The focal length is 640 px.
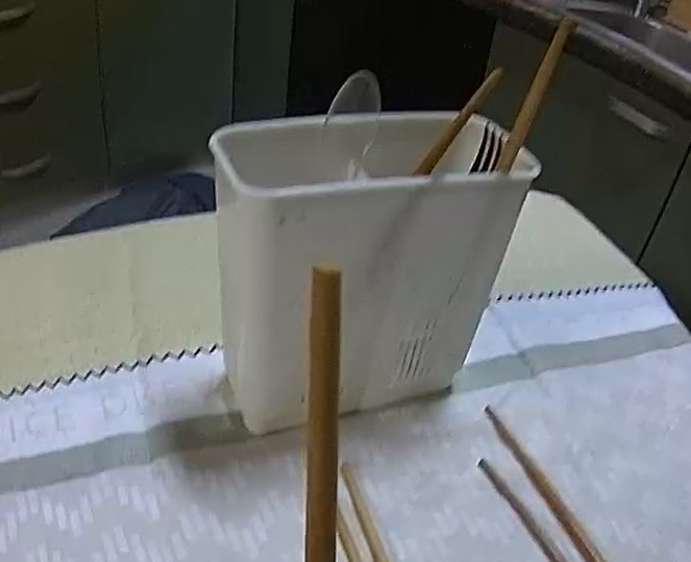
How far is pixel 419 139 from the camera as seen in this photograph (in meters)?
0.33

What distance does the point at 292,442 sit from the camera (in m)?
0.34

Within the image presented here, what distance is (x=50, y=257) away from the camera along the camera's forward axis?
45.3 centimetres

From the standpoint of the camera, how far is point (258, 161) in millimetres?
296

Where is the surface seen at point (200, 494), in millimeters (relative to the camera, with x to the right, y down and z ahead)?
(-75, 108, 311)

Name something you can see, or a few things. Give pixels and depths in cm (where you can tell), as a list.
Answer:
- white bin (374,294): 30.4 cm
- chopstick (322,419)
- clear spoon (355,106)

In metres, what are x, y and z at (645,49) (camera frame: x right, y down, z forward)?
(0.482, -0.404, 0.928)

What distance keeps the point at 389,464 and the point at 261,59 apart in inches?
61.60

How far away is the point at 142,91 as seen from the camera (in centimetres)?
169.9

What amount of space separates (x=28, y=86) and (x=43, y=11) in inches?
7.98

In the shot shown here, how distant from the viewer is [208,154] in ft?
6.54

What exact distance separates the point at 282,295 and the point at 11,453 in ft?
0.60

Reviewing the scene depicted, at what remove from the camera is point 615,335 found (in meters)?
0.46

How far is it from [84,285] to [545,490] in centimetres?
33.4

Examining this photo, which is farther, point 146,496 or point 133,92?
point 133,92

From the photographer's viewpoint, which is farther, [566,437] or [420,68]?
[420,68]

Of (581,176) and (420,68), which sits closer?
(581,176)

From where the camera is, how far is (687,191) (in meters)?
0.85
